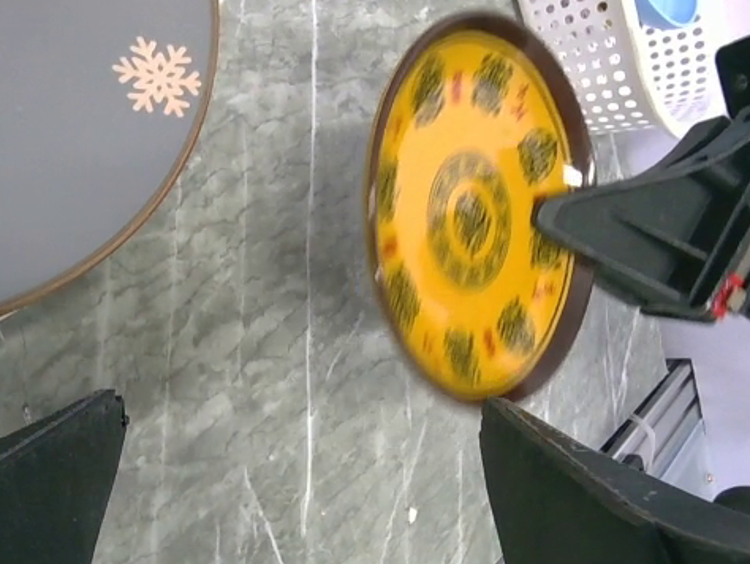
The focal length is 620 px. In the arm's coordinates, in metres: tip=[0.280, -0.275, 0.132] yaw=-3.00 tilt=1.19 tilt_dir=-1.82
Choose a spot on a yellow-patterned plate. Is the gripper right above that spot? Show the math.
Yellow-patterned plate: at (480, 133)
Spot straight below the gripper: (96, 415)
Error right in the image ≈ 0.107 m
Error up in the image ≈ 0.115 m
Image right, in the arm's axes = (cos(yaw), sin(yaw)) = (cos(-3.00), sin(-3.00)) = (-0.990, -0.141)
Image up, in the arm's axes = (-sin(yaw), cos(yaw)) = (0.141, -0.990)
Move = error right × image right + error up × image up = 0.107 × (-0.990, -0.141) + 0.115 × (0.141, -0.990) = (-0.090, -0.129) m
Goal = tip + move = (0.280, -0.275) + (-0.090, -0.129) = (0.190, -0.404) m
Distance to move = √((-0.090)² + (-0.129)²) = 0.157 m
Lined up (within 0.02 m)? 0.157 ≥ 0.02, so no
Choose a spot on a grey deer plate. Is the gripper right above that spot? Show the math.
Grey deer plate: at (16, 94)
Spot straight below the gripper: (96, 415)
Error right in the image ≈ -0.056 m
Error up in the image ≈ 0.080 m
Image right, in the arm's axes = (cos(yaw), sin(yaw)) = (cos(-3.00), sin(-3.00)) = (-0.990, -0.141)
Image up, in the arm's axes = (-sin(yaw), cos(yaw)) = (0.141, -0.990)
Move = error right × image right + error up × image up = -0.056 × (-0.990, -0.141) + 0.080 × (0.141, -0.990) = (0.067, -0.071) m
Goal = tip + move = (0.280, -0.275) + (0.067, -0.071) = (0.347, -0.346) m
Distance to move = √(0.067² + (-0.071)²) = 0.098 m
Lined up (within 0.02 m)? 0.098 ≥ 0.02, so no
